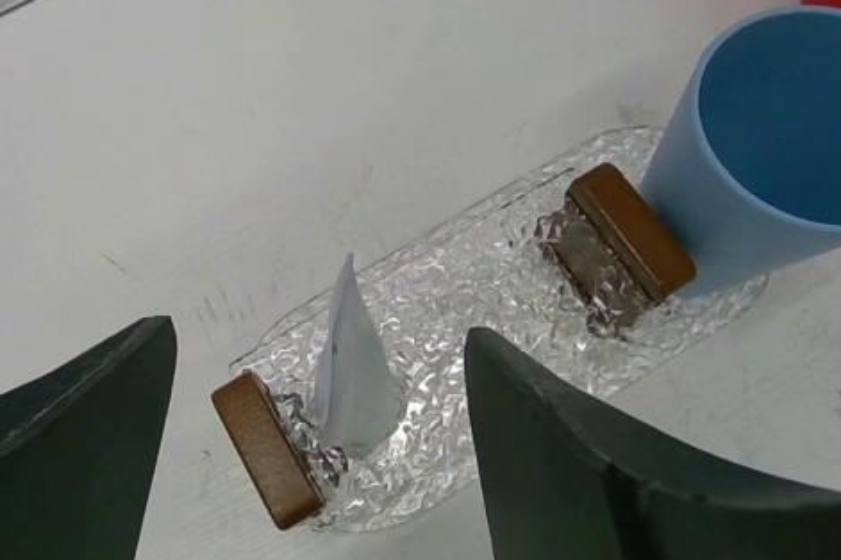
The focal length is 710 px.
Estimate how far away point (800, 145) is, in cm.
29.5
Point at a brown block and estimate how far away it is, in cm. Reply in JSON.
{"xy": [277, 469], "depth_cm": 26.2}
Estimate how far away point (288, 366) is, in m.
0.307
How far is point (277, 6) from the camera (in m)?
0.427
